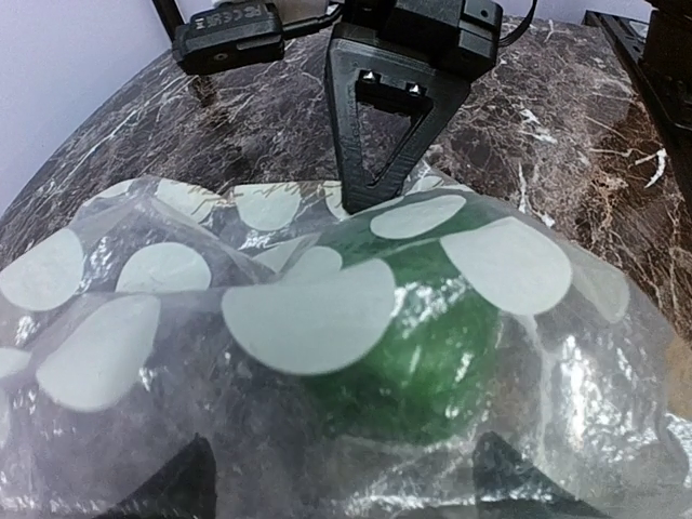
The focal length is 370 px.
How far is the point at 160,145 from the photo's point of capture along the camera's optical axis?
0.322 m

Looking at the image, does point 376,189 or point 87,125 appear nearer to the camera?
point 376,189

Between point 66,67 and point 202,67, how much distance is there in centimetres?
49.9

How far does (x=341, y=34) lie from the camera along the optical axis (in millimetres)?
142

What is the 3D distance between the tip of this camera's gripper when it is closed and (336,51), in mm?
153

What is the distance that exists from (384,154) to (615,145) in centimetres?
16.6

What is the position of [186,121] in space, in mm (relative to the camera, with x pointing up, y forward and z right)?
(141, 337, -152)

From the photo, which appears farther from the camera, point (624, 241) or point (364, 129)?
point (364, 129)

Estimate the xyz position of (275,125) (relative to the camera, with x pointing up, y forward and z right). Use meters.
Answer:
(0.110, 0.287, -0.050)

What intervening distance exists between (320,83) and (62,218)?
28.5cm

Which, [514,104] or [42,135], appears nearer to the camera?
[514,104]

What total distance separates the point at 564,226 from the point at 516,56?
0.717 ft

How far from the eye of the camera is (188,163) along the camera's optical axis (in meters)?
0.285

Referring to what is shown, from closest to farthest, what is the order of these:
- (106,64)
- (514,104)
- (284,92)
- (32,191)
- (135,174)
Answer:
(514,104), (135,174), (284,92), (32,191), (106,64)

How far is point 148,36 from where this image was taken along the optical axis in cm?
56.0

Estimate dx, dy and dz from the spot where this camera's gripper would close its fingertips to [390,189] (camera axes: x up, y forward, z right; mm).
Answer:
(86, 73, 22)

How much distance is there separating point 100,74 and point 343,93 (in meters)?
0.584

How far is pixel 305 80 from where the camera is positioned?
329mm

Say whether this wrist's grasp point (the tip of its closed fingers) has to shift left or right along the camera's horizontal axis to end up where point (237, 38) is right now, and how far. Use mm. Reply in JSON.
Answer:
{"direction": "left", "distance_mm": 47}

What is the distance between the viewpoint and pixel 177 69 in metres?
0.461

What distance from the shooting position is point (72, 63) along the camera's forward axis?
435 millimetres

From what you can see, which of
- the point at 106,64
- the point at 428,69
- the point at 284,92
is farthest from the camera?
the point at 106,64

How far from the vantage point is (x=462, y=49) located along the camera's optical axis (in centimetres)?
12.6

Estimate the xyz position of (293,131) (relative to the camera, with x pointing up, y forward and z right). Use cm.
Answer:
(10.0, 27.5, -3.3)

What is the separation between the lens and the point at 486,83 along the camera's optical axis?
0.874 feet

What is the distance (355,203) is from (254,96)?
0.231 metres
